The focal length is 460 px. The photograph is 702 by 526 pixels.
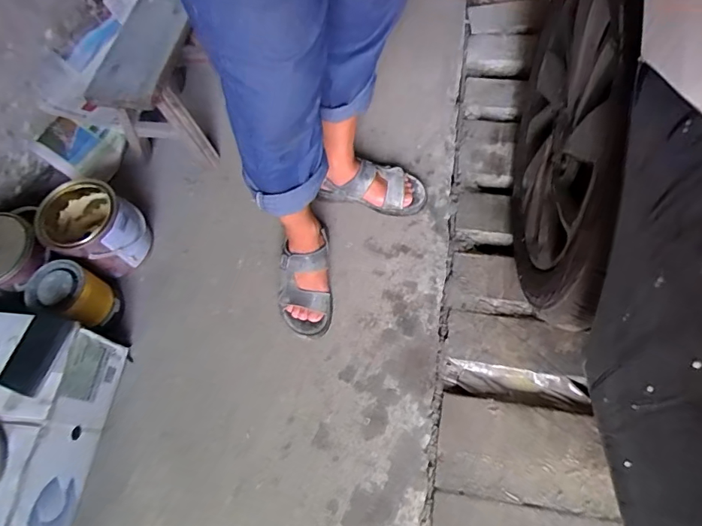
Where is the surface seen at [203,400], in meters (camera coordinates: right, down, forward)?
(-0.278, 0.260, 0.869)

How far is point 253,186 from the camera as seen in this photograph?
28.63 inches

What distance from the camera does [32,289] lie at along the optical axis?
2.738 ft

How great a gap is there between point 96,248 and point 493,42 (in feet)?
3.751

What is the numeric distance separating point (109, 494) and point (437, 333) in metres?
0.650

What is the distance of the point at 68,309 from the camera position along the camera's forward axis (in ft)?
2.652

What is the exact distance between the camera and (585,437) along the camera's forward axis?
0.791 metres

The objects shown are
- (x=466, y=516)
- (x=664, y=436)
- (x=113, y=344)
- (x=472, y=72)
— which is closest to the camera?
(x=664, y=436)

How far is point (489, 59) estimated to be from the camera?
50.43 inches

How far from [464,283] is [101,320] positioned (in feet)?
2.391

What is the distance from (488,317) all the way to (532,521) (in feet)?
1.169

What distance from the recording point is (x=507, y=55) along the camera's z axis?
1275 millimetres

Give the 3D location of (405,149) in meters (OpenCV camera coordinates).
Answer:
(0.128, -0.265, 1.081)

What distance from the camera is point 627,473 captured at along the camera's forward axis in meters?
0.450

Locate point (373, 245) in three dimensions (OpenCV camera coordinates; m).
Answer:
(0.049, -0.038, 0.982)

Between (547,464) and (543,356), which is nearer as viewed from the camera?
(547,464)

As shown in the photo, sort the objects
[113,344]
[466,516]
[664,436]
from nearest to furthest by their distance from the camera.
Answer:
[664,436]
[466,516]
[113,344]

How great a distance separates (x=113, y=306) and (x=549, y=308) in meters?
0.808

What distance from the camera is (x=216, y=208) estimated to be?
1.111 meters

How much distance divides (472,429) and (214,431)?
47.3cm

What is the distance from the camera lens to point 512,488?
77.7cm

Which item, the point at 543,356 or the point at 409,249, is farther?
the point at 409,249

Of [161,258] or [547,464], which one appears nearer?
[547,464]
